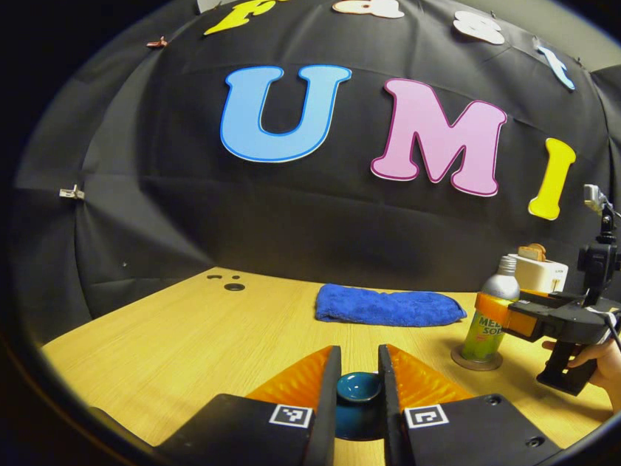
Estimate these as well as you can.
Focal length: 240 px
the wooden table at column 184, row 337 observed depth (centimetres): 32
the coaster at column 478, row 366 observed depth (centimetres): 24
the bottle at column 488, row 318 observed depth (centimetres): 25
the spot at column 345, row 129 observed depth (centimetres): 53
the dark teal teacup lid at column 359, row 389 observed depth (centimetres): 9
the blue towel at column 388, row 306 observed depth (centimetres): 48
true distance the coaster at column 478, row 366 to the wooden table at column 184, row 337 (centimetres): 48
the spot at column 524, row 201 depth estimate (centimetres): 49
